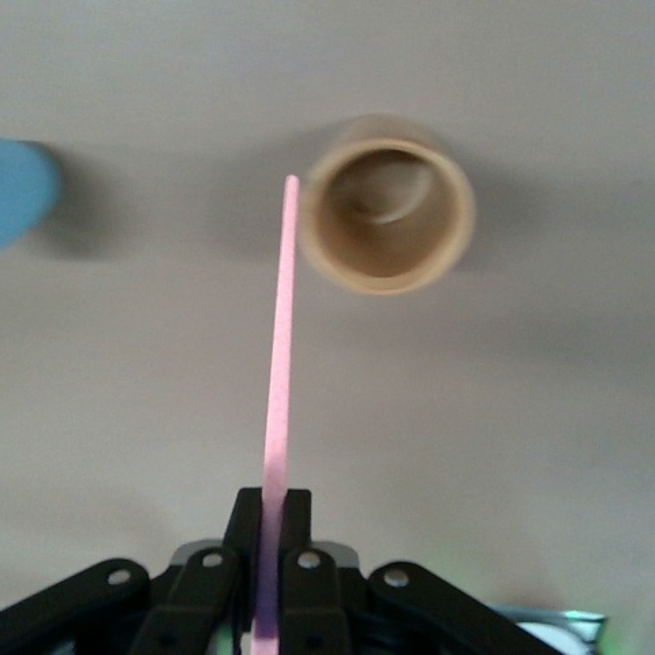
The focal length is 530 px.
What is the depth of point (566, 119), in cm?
34.7
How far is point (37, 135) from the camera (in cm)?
38.0
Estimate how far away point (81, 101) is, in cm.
36.6
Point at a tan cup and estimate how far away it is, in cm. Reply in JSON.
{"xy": [388, 205], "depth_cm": 37.5}
